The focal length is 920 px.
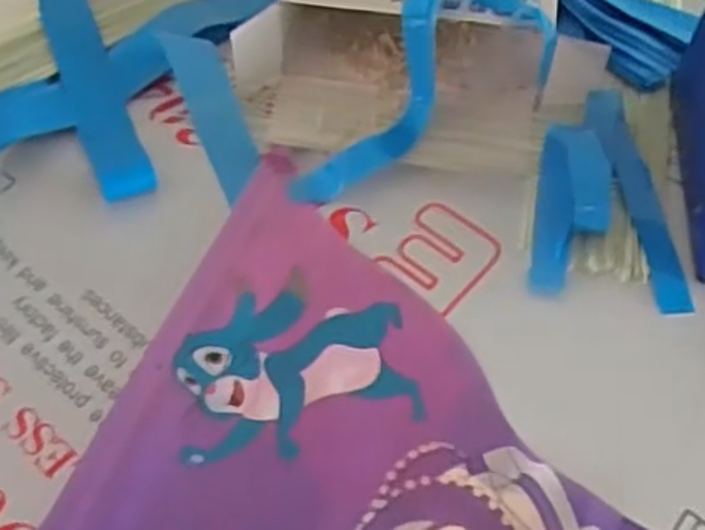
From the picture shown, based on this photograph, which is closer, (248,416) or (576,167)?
(248,416)

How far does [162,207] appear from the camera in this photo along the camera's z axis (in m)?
0.679

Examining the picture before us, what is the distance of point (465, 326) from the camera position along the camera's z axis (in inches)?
24.90

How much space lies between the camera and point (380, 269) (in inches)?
25.91

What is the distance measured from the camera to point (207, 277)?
2.122ft

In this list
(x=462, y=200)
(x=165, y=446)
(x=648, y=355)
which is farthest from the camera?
(x=462, y=200)

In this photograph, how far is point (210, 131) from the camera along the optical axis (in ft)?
2.374

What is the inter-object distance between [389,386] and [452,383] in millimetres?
41

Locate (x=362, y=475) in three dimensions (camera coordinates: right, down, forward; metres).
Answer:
(0.006, 0.129, 0.569)

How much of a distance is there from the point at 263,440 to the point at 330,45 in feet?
1.192

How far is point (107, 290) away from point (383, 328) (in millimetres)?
194

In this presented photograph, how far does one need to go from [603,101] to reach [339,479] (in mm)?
350

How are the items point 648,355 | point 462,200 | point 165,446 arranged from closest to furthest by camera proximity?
point 165,446
point 648,355
point 462,200

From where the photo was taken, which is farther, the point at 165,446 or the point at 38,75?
the point at 38,75

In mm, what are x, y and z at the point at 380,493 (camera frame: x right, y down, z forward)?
(17, 139, 563)

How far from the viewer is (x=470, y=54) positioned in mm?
780

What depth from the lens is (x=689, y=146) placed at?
700 millimetres

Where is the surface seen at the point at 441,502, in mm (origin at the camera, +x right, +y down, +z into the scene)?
(54, 143, 561)

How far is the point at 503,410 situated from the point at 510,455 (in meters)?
0.035

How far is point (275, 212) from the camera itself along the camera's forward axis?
684 millimetres

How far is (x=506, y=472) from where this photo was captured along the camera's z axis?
0.573m

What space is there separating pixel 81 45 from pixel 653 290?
1.584ft

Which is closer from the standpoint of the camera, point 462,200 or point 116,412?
point 116,412
